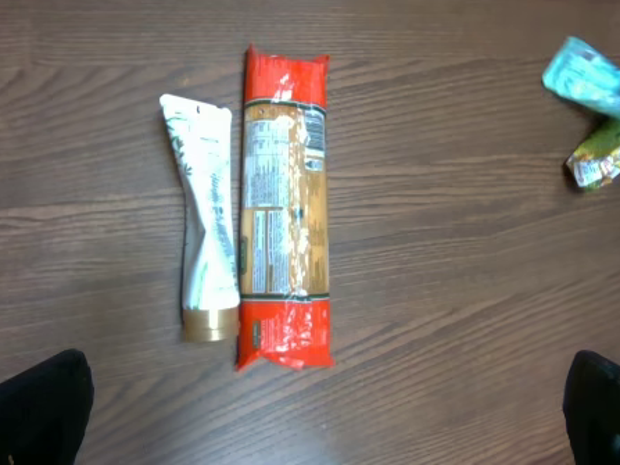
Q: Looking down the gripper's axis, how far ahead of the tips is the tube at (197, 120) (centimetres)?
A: The forward offset of the tube at (197, 120) from the gripper's fingertips along the gripper's pointing direction is 32.3 cm.
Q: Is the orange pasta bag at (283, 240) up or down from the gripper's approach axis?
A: For pointing at the orange pasta bag at (283, 240), the required vertical shift in gripper coordinates is down.
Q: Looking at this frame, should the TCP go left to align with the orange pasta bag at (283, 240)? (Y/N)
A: Y
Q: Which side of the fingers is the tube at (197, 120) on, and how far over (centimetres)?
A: The sideways correction needed to align the end effector with the tube at (197, 120) is 10.9 cm to the left.
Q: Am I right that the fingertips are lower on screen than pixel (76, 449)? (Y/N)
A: N.
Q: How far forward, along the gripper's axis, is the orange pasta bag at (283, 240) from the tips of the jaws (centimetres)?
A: Along the gripper's pointing direction, the orange pasta bag at (283, 240) lies ahead of the fingertips by 28.4 cm.
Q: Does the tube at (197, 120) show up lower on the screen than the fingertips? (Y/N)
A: N.
